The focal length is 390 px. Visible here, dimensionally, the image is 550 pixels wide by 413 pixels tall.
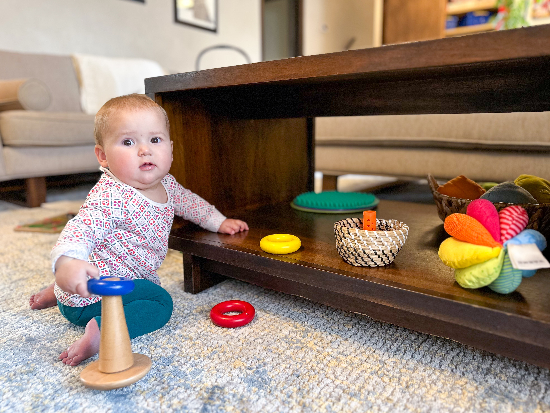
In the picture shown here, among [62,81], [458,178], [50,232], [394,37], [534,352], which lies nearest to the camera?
[534,352]

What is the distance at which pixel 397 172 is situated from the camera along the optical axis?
162cm

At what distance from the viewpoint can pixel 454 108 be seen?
0.87 m

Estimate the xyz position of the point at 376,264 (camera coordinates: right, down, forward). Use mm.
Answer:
(162, 93, 621)

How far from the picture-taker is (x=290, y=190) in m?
1.24

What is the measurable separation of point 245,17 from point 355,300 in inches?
147

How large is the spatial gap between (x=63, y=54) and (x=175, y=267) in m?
2.18

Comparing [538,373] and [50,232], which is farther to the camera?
[50,232]

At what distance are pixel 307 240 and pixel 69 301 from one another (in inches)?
17.7

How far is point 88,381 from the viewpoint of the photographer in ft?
1.69

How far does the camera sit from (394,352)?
620mm

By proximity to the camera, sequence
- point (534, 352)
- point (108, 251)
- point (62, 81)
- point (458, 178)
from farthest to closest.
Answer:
1. point (62, 81)
2. point (458, 178)
3. point (108, 251)
4. point (534, 352)

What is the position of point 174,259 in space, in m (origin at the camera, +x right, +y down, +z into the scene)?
(-0.29, 0.15, 1.10)

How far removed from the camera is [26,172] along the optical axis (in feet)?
5.80

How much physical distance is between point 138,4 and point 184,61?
0.57m

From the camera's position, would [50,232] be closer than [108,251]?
No

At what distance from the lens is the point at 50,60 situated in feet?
7.31

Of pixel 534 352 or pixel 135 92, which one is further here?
pixel 135 92

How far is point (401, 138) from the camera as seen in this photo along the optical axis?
5.06 feet

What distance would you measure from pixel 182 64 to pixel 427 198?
2.42 m

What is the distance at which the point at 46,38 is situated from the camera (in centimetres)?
244

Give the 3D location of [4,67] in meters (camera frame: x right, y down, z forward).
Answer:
(-1.43, -0.73, 2.05)

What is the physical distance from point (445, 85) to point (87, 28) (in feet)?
8.55
